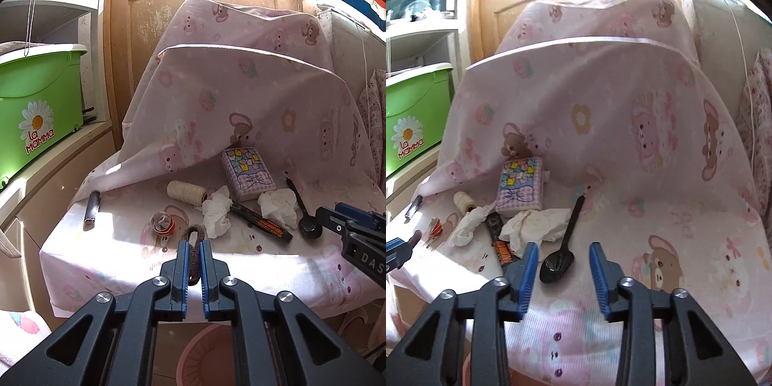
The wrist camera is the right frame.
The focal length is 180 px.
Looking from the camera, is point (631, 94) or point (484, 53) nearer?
point (631, 94)

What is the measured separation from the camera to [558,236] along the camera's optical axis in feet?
0.585

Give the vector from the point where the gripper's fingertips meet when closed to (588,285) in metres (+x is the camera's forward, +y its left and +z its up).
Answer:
(0.010, -0.019, -0.035)

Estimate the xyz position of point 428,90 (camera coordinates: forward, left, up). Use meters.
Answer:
(0.345, 0.448, 0.326)

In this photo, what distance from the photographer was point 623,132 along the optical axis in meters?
0.193

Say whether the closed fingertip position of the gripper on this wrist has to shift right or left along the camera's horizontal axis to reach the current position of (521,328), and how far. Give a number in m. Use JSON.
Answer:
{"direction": "left", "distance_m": 0.032}

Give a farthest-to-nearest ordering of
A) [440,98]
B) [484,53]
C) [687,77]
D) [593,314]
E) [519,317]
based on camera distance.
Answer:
[484,53] > [440,98] > [687,77] > [593,314] > [519,317]

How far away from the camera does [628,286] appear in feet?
0.228

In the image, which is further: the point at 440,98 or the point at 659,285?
the point at 440,98

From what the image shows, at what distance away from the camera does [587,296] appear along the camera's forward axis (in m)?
0.129

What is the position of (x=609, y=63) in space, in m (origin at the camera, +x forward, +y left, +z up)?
(0.154, -0.035, 0.136)

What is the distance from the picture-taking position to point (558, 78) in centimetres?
17.2

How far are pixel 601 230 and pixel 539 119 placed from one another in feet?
0.464

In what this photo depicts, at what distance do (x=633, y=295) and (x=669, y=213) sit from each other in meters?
0.171

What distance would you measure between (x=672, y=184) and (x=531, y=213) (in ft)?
0.563

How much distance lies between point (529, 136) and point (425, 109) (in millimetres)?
473

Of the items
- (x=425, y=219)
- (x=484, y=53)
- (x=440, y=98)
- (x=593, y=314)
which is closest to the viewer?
(x=593, y=314)

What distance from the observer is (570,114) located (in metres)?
0.199

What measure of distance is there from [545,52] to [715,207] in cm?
29.5

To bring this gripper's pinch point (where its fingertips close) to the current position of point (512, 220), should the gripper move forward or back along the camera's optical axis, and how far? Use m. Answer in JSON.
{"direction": "forward", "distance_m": 0.051}

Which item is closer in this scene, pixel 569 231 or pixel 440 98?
pixel 569 231

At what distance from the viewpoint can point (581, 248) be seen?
0.170 meters

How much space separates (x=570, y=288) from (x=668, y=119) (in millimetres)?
197

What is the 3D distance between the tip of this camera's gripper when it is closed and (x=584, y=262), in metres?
0.040

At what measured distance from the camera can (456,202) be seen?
0.695 feet

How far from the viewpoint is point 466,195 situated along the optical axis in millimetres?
215

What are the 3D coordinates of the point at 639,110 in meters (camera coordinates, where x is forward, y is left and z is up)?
(0.176, -0.067, 0.089)
